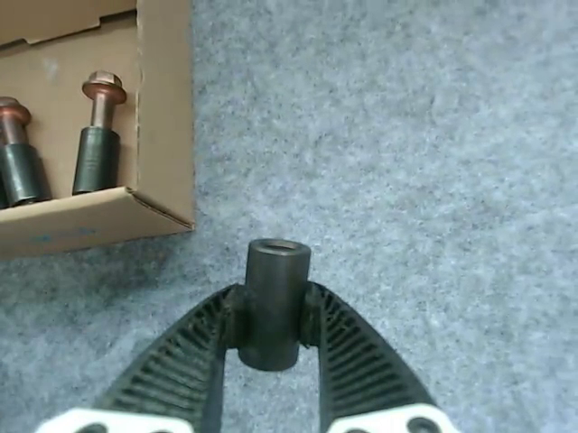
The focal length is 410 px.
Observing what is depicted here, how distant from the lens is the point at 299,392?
164 millimetres

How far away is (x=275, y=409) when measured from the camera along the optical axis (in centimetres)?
16.5

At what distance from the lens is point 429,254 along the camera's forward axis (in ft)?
0.55

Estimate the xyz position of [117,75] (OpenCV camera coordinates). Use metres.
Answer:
(-0.100, -0.078, 0.226)

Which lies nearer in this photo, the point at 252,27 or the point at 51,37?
the point at 252,27

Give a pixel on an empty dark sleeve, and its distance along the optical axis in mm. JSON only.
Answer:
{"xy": [275, 280], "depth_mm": 114}

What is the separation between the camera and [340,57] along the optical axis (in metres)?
0.20

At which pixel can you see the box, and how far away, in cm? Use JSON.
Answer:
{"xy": [167, 108], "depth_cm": 18.1}

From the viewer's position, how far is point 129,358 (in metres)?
0.18

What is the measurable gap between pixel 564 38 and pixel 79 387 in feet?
0.88

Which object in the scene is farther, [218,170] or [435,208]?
[218,170]

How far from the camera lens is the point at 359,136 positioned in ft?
0.62

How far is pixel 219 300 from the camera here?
4.50 inches

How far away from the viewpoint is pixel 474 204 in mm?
171

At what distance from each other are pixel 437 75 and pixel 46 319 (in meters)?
0.22

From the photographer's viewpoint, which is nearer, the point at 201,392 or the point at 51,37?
the point at 201,392

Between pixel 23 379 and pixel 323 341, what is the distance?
0.17 metres

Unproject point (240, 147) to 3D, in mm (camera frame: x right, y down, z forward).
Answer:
(-29, -34, 200)

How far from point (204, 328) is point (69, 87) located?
0.640ft
